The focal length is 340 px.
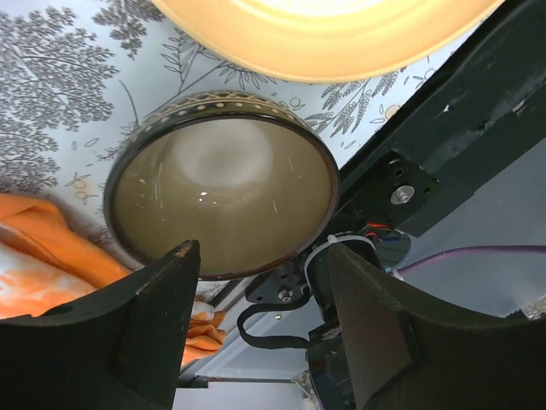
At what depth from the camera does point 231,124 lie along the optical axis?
7.21 inches

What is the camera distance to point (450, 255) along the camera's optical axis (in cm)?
36.1

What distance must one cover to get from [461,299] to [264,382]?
0.326m

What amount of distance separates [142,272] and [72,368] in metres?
0.049

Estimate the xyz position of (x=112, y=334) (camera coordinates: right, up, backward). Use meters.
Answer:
(-0.031, -0.025, -0.066)

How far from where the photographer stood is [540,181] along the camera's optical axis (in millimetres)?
302

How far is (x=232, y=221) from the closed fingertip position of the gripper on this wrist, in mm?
68

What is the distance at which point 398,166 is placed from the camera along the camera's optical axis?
0.813 ft

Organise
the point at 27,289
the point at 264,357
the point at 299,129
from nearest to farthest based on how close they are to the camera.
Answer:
the point at 299,129, the point at 27,289, the point at 264,357

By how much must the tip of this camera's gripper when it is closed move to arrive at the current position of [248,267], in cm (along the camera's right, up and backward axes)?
(-0.9, -1.8, -5.1)

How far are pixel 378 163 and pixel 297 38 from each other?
126mm

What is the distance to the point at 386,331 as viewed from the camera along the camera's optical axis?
0.078 metres

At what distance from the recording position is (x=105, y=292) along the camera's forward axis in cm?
8.7

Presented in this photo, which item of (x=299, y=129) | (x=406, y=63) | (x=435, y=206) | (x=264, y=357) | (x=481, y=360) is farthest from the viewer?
(x=264, y=357)

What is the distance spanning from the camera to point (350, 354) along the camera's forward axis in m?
0.111

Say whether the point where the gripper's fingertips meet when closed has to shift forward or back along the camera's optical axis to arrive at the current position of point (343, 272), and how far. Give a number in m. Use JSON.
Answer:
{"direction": "back", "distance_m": 0.029}

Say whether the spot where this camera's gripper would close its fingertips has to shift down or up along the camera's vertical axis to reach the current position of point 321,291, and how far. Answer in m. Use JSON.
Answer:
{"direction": "down", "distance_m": 0.048}

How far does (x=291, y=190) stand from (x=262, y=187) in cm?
2.2

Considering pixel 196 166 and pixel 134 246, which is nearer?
pixel 134 246

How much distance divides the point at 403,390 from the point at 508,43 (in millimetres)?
219

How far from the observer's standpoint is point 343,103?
0.661 ft

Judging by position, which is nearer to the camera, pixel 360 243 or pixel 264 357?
pixel 360 243

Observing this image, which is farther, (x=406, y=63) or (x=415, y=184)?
(x=415, y=184)

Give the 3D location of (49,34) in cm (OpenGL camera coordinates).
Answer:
(-9.6, 7.7, -14.6)

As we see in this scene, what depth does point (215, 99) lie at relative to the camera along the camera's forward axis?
0.132 metres

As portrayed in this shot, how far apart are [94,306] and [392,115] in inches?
8.29

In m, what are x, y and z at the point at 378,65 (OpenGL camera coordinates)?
(0.054, 0.068, -0.159)
